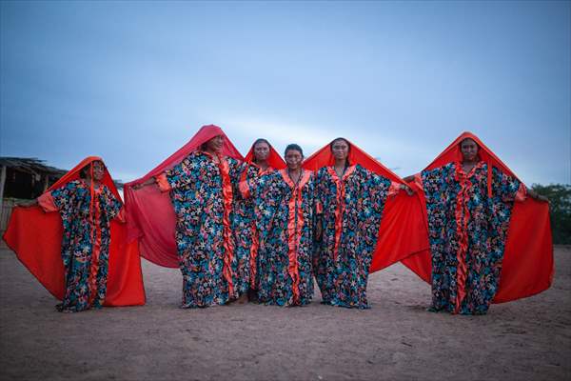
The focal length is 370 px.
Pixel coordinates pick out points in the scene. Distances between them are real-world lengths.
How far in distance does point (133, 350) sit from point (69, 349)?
55 centimetres

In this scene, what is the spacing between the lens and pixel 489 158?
16.9 ft

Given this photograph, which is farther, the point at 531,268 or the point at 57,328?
the point at 531,268

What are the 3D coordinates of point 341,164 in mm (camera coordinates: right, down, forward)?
(875, -411, 5770)

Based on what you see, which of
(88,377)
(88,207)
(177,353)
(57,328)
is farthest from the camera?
(88,207)

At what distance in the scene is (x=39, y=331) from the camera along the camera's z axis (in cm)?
368

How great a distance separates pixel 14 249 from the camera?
496cm

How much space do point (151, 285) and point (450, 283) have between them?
18.1 ft

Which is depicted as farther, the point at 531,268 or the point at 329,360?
the point at 531,268

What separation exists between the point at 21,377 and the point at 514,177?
5.85 metres

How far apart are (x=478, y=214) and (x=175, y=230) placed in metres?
4.24

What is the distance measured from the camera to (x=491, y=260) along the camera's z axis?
5004 mm

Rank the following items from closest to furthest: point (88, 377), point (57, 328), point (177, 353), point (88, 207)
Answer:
1. point (88, 377)
2. point (177, 353)
3. point (57, 328)
4. point (88, 207)

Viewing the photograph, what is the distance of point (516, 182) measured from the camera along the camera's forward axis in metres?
5.07

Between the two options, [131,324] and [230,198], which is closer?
[131,324]

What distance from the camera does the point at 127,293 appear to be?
530 centimetres

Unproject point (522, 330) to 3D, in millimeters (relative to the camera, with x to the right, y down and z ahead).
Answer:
(2650, 1567, 4098)

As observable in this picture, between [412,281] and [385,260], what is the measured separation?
390cm

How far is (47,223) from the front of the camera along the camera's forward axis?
16.8ft

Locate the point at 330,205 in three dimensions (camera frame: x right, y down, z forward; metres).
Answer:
(0.68, 0.22, 5.51)

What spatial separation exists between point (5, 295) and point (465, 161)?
286 inches

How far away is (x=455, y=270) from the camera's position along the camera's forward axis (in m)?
4.95

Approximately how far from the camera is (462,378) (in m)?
2.72
